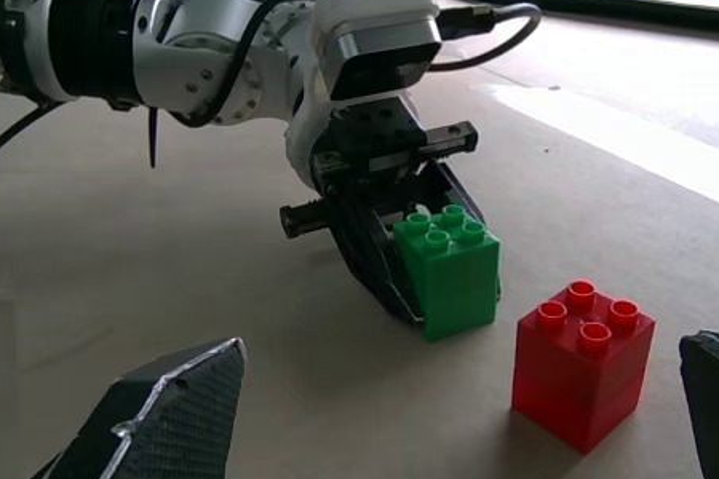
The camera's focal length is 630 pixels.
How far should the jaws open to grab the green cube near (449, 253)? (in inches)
Approximately 1.3 inches
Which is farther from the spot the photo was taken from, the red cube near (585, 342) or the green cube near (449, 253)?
The green cube
